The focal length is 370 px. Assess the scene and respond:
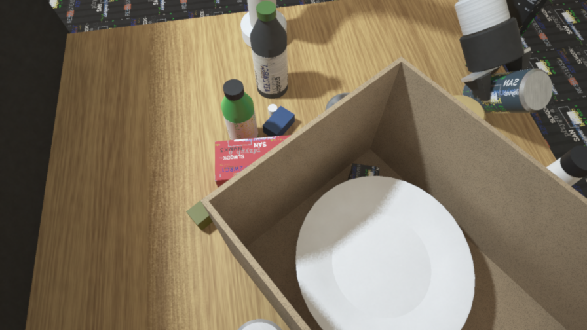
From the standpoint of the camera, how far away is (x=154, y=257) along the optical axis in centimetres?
57.1

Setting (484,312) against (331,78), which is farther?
(331,78)

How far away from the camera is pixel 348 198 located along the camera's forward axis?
0.525m

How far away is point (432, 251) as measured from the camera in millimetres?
517

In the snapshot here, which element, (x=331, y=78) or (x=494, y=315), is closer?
(x=494, y=315)

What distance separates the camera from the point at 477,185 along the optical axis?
48.8 cm

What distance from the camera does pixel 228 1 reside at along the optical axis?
1.819 metres

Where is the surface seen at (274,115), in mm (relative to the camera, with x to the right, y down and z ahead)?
(-33, -88, 664)

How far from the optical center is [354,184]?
529mm

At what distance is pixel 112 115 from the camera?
0.693 metres

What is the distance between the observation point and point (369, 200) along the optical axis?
1.745ft

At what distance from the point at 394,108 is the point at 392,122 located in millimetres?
31

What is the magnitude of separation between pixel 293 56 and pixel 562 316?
0.618 m

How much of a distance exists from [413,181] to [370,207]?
0.118 metres

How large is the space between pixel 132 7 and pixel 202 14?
0.347 meters

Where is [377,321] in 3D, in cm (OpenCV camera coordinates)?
(10.6, 19.8, 47.2)

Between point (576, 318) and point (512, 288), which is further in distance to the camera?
point (512, 288)
